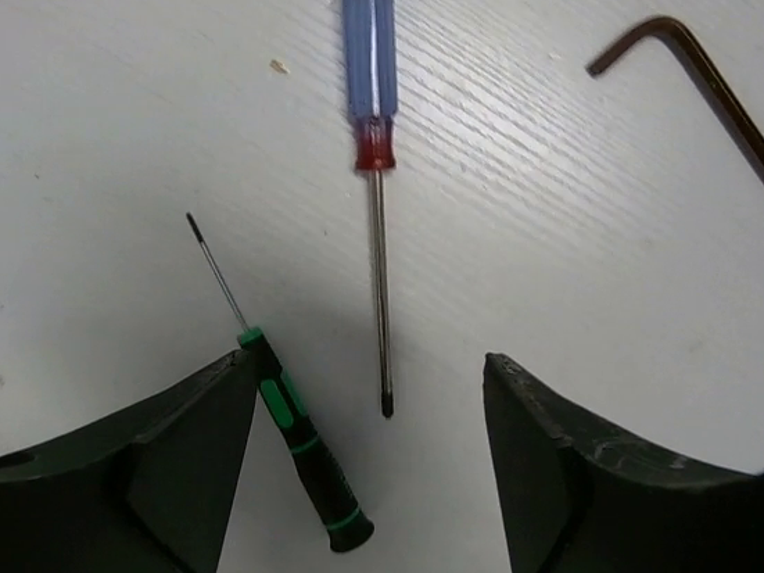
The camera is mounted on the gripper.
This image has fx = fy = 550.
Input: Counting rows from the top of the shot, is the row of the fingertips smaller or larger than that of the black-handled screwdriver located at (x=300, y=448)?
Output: smaller
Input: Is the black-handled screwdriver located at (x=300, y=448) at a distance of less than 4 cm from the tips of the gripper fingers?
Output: no
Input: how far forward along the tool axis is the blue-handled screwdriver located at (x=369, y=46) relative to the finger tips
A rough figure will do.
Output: 0.10 m
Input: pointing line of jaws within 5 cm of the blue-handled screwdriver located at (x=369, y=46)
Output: yes
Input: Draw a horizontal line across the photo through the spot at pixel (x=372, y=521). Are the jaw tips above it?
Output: yes
